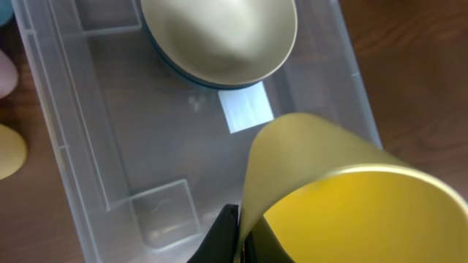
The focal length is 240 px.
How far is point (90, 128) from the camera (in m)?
0.28
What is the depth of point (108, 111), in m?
0.29
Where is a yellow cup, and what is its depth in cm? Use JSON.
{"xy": [353, 208], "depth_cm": 13.0}
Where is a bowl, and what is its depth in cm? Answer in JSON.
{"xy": [223, 39], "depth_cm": 32.5}
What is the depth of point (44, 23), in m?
0.18
